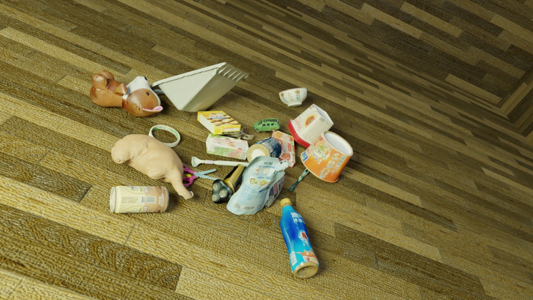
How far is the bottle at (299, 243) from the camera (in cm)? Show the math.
Edge pixels: (282, 199), (309, 277)
Real span across the line of sight ≈ 20.6 cm
Span in the image = √((309 - 282)² + (277 - 199)²) = 83 px
Focal length ≈ 380 px
Depth = focal length × real span / span in the image = 380 × 20.6 / 83 = 94.3 cm
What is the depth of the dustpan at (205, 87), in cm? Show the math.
Edge pixels: (167, 97), (248, 74)
Real span across the line of sight ≈ 26.0 cm
Span in the image = √((248 - 167)² + (97 - 74)²) = 84 px
Depth = focal length × real span / span in the image = 380 × 26.0 / 84 = 117.6 cm
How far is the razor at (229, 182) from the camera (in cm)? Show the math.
Edge pixels: (243, 165), (212, 201)
Real span across the line of sight ≈ 12.5 cm
Span in the image = √((243 - 212)² + (201 - 165)²) = 48 px
Depth = focal length × real span / span in the image = 380 × 12.5 / 48 = 99.0 cm
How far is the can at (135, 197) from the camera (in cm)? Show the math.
Edge pixels: (109, 199), (168, 199)
Real span across the line of sight ≈ 13.1 cm
Span in the image = 168 - 109 = 59 px
Depth = focal length × real span / span in the image = 380 × 13.1 / 59 = 84.4 cm
